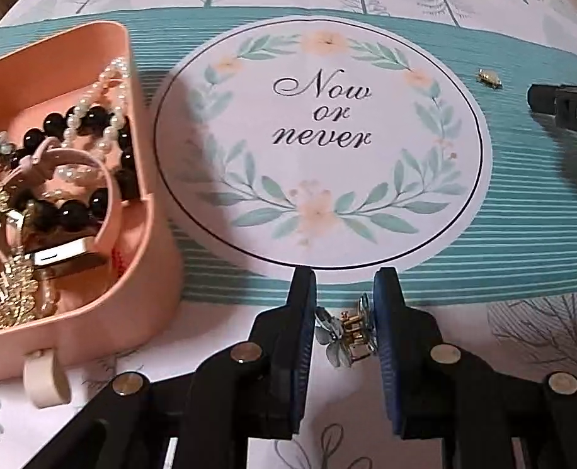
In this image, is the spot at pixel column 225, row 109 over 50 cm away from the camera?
no
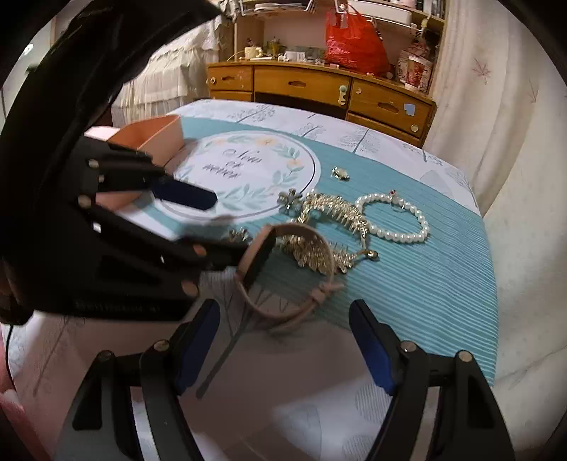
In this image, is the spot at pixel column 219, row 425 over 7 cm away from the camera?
yes
